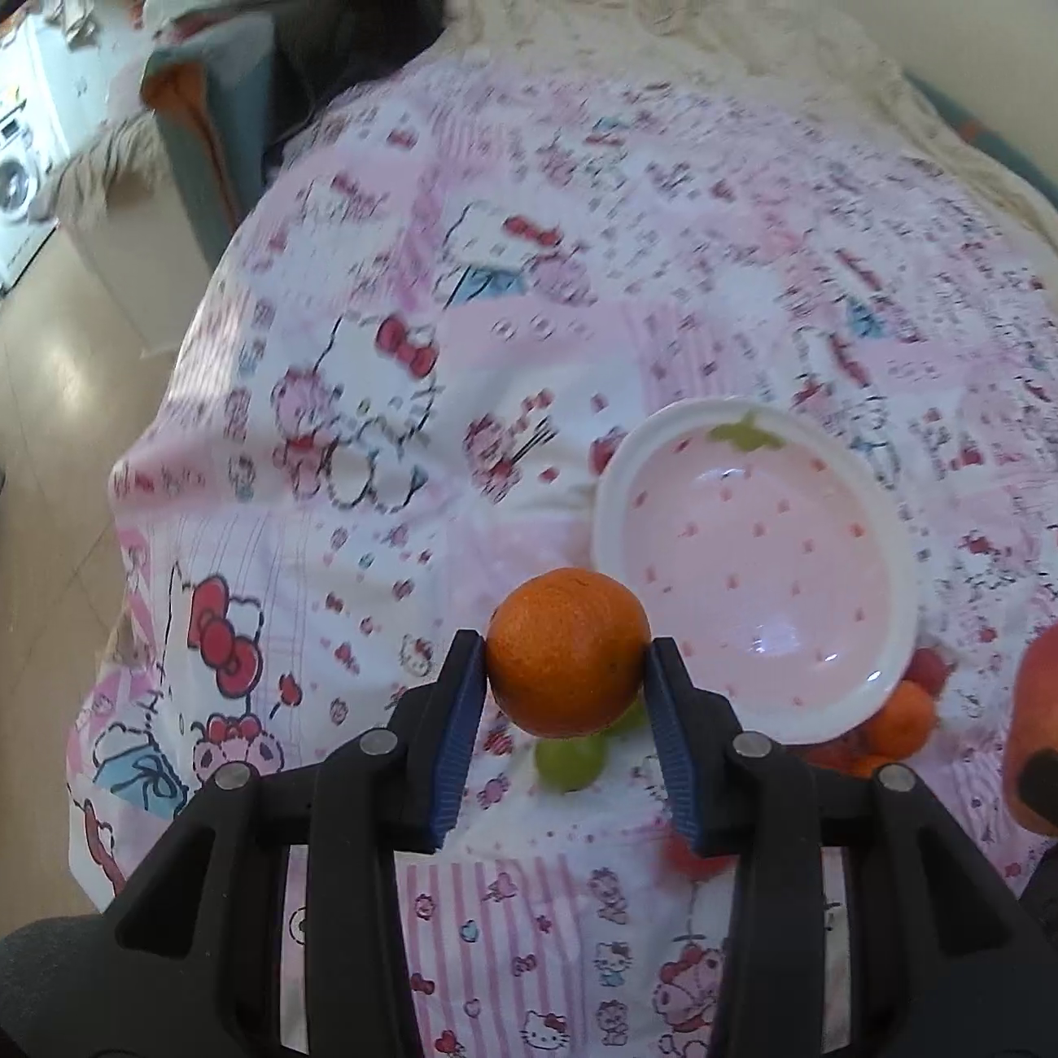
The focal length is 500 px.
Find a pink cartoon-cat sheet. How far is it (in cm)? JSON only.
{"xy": [489, 266], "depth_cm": 30.8}
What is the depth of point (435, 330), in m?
0.283
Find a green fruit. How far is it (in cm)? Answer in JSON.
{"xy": [566, 762], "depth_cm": 19.0}
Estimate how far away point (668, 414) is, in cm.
27.6
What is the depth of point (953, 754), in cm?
21.5
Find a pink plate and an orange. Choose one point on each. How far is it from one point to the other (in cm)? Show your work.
Pink plate: pixel (761, 548), depth: about 27.2 cm
Orange: pixel (570, 633), depth: about 11.1 cm
Difference in the image plane: about 11.3 cm
Depth difference = 27.2 - 11.1 = 16.1 cm
Distance = sqrt(difference in the image plane^2 + depth difference^2) = sqrt(11.3^2 + 16.1^2) = 19.7 cm
